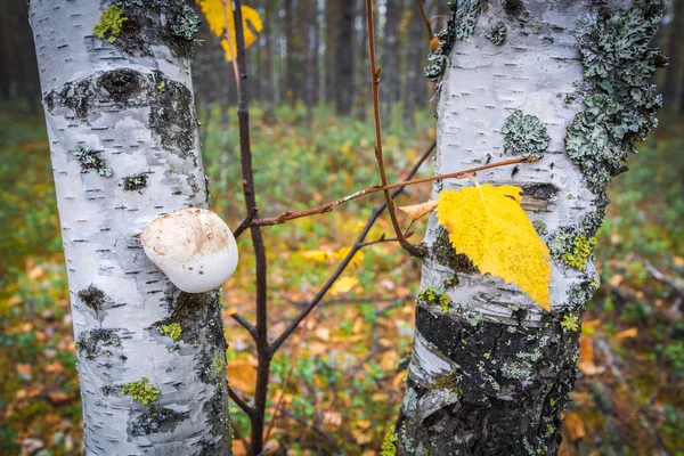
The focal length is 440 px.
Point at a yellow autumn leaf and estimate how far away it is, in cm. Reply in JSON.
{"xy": [497, 236], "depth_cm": 17.3}
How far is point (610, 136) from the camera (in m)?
0.21
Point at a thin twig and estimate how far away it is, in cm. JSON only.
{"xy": [381, 187], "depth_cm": 19.2}
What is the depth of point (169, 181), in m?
0.22
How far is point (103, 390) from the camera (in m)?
0.22
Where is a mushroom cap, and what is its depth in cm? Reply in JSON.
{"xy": [192, 249], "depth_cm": 19.5}
